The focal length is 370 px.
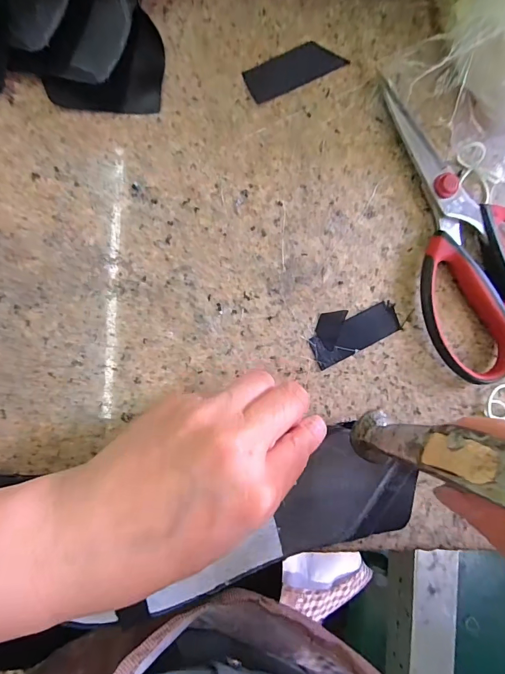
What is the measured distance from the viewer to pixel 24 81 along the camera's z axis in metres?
0.193

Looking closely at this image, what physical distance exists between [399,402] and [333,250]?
101mm

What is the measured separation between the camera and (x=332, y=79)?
218 mm

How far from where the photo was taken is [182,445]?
140 millimetres

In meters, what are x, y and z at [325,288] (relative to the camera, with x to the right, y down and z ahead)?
(0.043, -0.028, 0.219)

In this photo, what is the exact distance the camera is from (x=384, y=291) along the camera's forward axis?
8.86 inches

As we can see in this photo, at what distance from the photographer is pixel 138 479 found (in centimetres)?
13.7

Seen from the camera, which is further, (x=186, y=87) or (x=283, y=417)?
(x=186, y=87)

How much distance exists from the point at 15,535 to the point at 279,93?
0.245 metres

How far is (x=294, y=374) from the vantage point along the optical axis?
0.217 meters

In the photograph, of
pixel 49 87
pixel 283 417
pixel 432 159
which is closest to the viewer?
pixel 283 417

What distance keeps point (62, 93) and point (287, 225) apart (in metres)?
0.137

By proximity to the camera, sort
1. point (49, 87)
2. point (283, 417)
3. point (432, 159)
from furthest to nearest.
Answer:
1. point (432, 159)
2. point (49, 87)
3. point (283, 417)

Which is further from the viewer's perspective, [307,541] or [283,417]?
[307,541]

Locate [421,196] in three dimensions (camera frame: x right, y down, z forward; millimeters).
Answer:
(103, -86, 226)

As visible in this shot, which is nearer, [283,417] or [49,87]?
[283,417]

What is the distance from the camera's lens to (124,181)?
0.202 m

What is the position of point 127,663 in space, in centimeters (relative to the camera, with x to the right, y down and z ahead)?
(-6.0, 15.7, 17.9)

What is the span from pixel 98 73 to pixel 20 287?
0.114 metres

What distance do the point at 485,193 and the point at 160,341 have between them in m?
0.219

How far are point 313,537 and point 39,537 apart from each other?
0.146m

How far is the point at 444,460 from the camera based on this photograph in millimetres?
130

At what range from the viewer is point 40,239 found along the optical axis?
195 millimetres
